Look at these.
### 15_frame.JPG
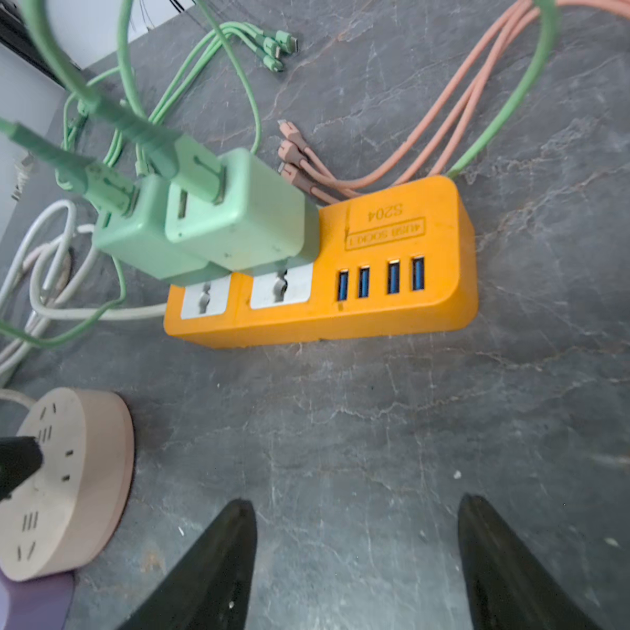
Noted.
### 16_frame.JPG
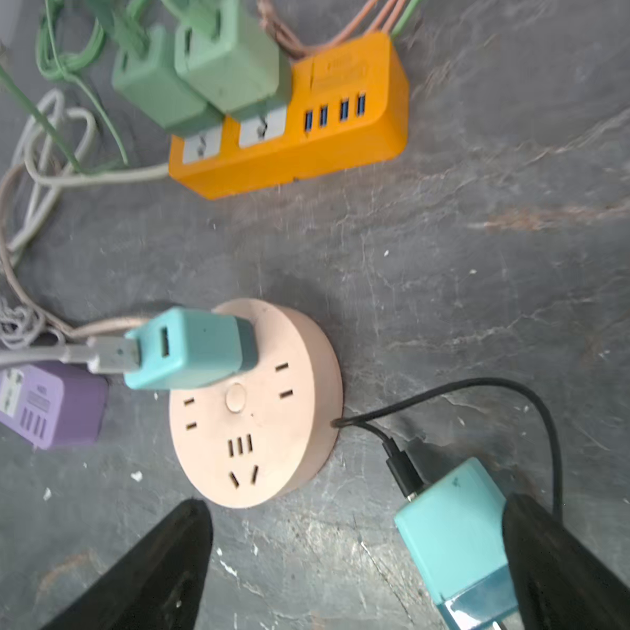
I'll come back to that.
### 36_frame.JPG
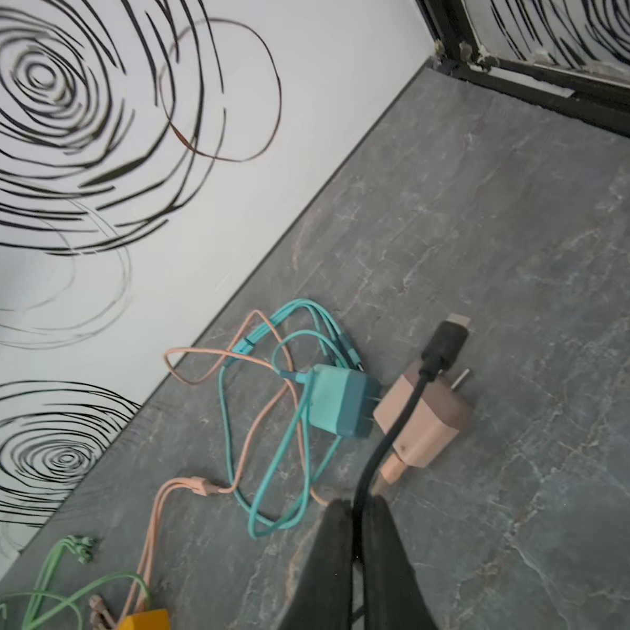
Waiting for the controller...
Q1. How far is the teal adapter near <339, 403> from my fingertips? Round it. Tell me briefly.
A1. roughly 0.14 m

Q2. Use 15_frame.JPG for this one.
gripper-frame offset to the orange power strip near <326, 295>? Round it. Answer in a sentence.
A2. It needs 0.01 m to the left, 0.03 m up and 0.07 m forward.

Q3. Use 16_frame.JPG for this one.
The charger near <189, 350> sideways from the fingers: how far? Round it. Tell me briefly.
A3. It comes to 0.07 m to the left.

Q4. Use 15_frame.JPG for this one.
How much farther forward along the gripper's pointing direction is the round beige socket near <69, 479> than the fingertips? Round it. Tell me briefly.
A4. 0.08 m along the approach axis.

